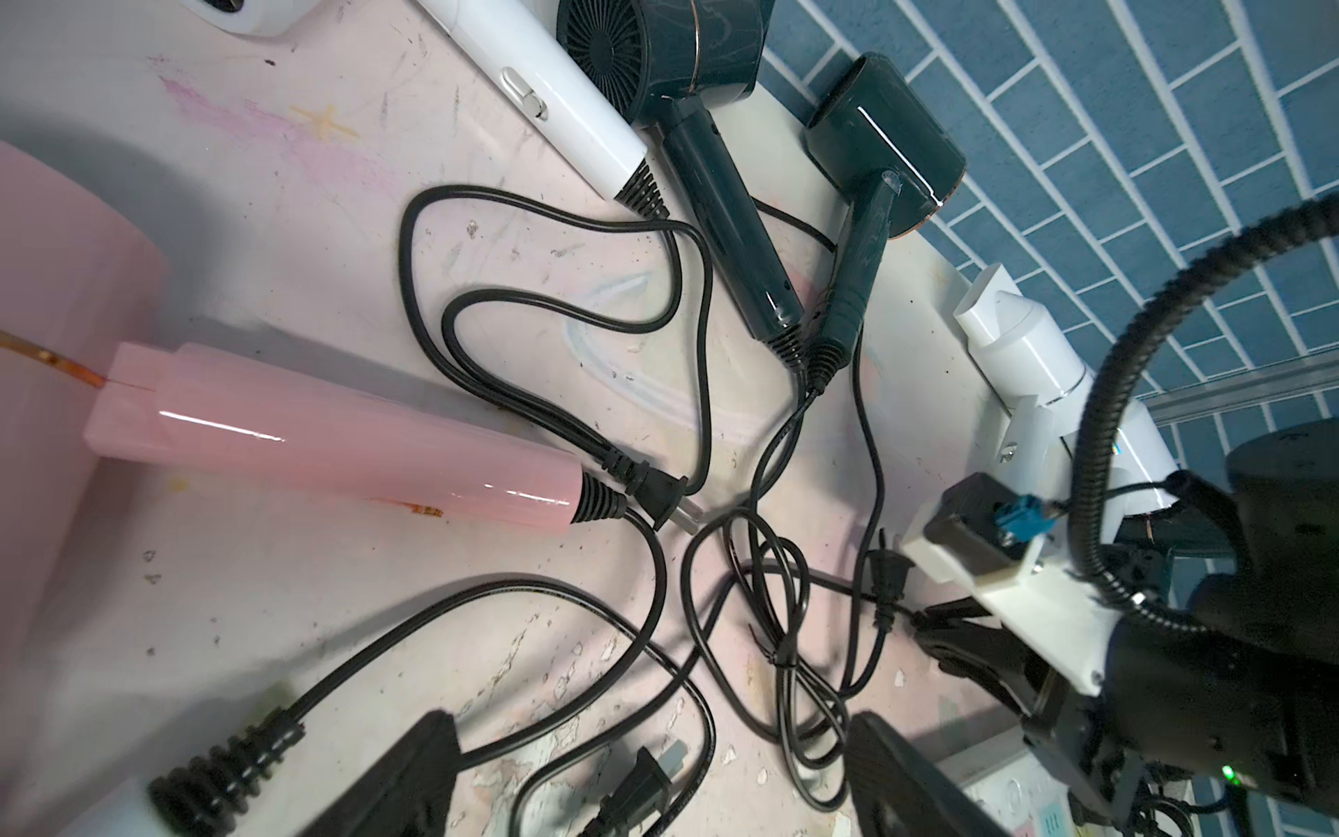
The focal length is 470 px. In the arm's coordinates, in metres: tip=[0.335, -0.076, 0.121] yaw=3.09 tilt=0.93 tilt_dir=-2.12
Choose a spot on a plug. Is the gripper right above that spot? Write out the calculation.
Plug: pixel (644, 789)
Where the gripper would land: (504, 665)
Error right in the picture: about 0.052 m
Error up in the picture: about -0.042 m
Picture right, in the arm's axes = (cos(yaw), sin(yaw)) = (cos(3.09), sin(3.09)) = (-0.999, 0.052)
Picture up, in the arm's axes = (-sin(yaw), cos(yaw)) = (-0.052, -0.999)
Move = error right * picture right + error up * picture up = 0.052 * (-0.999, 0.052) + (-0.042) * (-0.052, -0.999) = (-0.050, 0.045) m
Target = tip + move = (0.335, -0.076) + (-0.050, 0.045) = (0.285, -0.031) m
Length of the move = sqrt((-0.050)^2 + 0.045^2) = 0.067 m
Lined up (within 0.02 m)? 0.067 >= 0.02, so no
